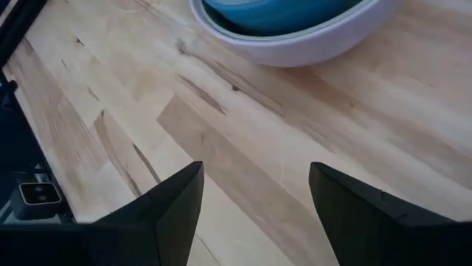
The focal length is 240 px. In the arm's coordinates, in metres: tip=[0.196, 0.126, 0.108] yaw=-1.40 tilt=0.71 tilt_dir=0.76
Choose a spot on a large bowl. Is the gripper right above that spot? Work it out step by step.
Large bowl: pixel (296, 41)
Going straight down, the gripper lands at: (307, 180)
Gap right in the picture ≈ 0.012 m (measured in the arm's xy plane; from this camera angle, the point appears left of the landing spot)
Gap up in the picture ≈ 0.089 m
Picture right, in the arm's axes = (cos(yaw), sin(yaw)) = (cos(-1.40), sin(-1.40)) = (0.170, -0.985)
Picture up, in the arm's axes = (-sin(yaw), cos(yaw)) = (0.985, 0.170)
Move = gap right × picture right + gap up × picture up = 0.012 × (0.170, -0.985) + 0.089 × (0.985, 0.170) = (0.090, 0.003) m
Target = tip + move = (0.196, 0.126) + (0.090, 0.003) = (0.286, 0.129) m
Length of the move = √(0.090² + 0.003²) = 0.090 m
Lined up (within 0.02 m)? 0.090 ≥ 0.02, so no
